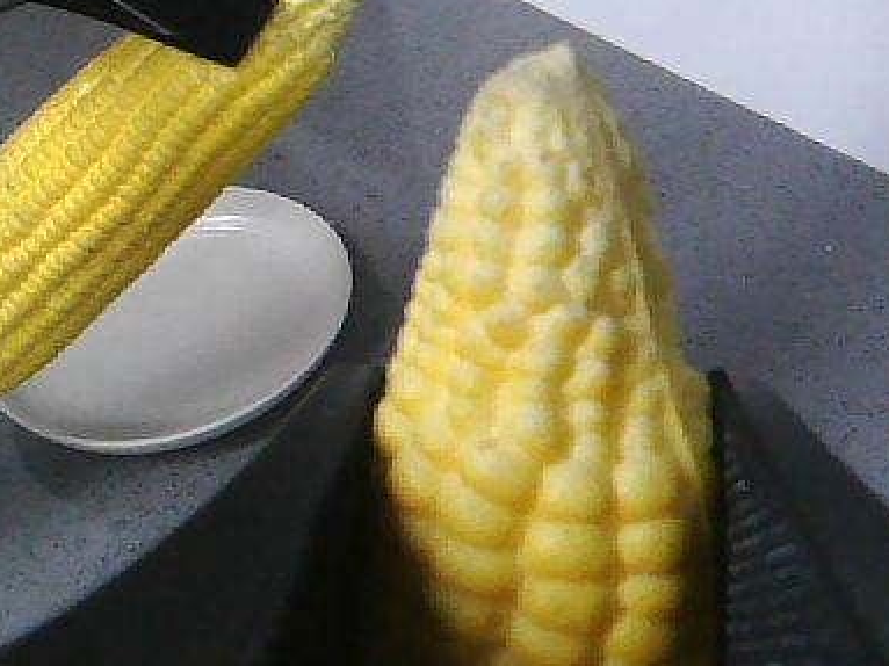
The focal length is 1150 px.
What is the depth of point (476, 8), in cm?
97.8
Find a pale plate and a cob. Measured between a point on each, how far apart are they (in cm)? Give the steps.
Pale plate: at (221, 328), depth: about 67.9 cm
Cob: at (124, 156), depth: about 29.8 cm
Offset in the image plane: about 12.9 cm
Depth offset = 67.9 - 29.8 = 38.1 cm
Total distance = sqrt(offset in the image plane^2 + depth offset^2) = sqrt(12.9^2 + 38.1^2) = 40.2 cm
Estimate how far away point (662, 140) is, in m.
0.813
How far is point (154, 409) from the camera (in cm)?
63.1
